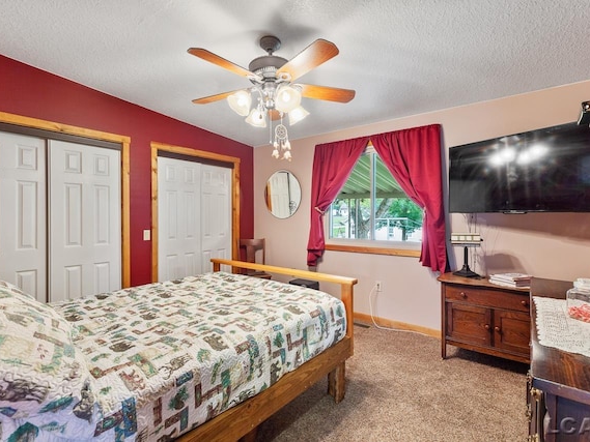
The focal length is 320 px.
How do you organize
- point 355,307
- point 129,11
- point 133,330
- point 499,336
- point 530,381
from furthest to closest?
point 355,307 → point 499,336 → point 129,11 → point 133,330 → point 530,381

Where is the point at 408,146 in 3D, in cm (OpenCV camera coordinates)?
(121, -80, 340)

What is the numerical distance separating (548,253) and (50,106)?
4.54 m

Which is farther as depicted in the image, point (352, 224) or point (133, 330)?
point (352, 224)

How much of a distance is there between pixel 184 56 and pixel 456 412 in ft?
10.3

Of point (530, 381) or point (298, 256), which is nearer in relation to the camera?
point (530, 381)

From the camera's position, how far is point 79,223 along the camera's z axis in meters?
3.00

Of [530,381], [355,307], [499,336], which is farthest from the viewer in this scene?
[355,307]

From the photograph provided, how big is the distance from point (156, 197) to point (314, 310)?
249 centimetres

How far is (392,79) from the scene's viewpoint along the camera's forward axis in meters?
2.65

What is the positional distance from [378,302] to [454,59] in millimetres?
2546

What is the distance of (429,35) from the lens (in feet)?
6.73

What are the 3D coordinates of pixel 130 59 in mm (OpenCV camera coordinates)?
(-1317, -1290, 2481)

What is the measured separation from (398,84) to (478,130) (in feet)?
3.17

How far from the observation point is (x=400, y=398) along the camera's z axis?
222 cm

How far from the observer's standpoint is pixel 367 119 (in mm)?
3575

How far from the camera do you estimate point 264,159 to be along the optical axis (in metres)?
4.69

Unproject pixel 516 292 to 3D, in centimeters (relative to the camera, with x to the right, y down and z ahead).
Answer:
(167, 54, 241)

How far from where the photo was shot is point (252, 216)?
4840 millimetres

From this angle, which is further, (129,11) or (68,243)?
(68,243)

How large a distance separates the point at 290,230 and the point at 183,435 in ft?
10.8

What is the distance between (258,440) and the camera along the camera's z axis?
1810mm

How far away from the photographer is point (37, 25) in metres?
2.09
